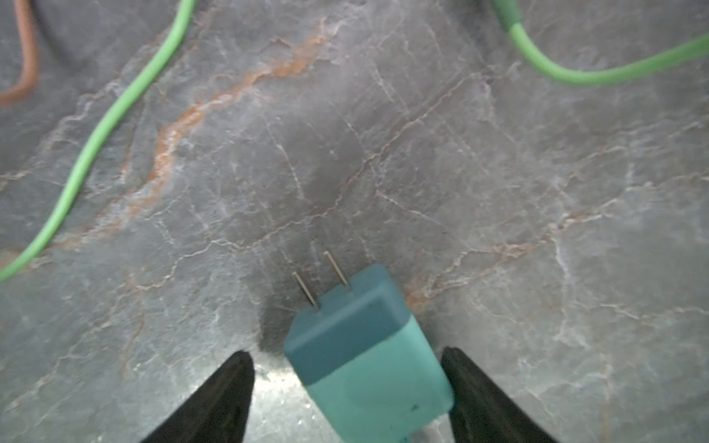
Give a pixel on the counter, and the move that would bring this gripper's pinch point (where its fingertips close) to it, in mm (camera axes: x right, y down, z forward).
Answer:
(383,154), offset (15, -74, 2)

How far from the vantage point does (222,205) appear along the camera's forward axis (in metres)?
0.10

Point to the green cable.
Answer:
[96, 141]

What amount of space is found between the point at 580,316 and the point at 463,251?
55mm

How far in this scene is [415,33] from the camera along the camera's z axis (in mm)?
92

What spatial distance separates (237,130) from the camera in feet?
0.32

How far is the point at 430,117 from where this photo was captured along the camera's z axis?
0.311ft

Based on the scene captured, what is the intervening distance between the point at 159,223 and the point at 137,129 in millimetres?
35

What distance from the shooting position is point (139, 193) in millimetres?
99

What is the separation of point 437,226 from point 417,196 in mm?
14

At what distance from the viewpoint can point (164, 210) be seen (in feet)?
0.33

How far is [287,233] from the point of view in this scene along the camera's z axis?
10.0 cm

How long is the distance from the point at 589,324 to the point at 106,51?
0.22 meters

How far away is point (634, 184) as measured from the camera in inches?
3.77

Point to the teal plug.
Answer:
(368, 360)

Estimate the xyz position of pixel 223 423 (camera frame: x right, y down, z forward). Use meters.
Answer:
(-0.037, 0.057, 0.074)

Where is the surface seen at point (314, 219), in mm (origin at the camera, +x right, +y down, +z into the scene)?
(-13, 0, 99)
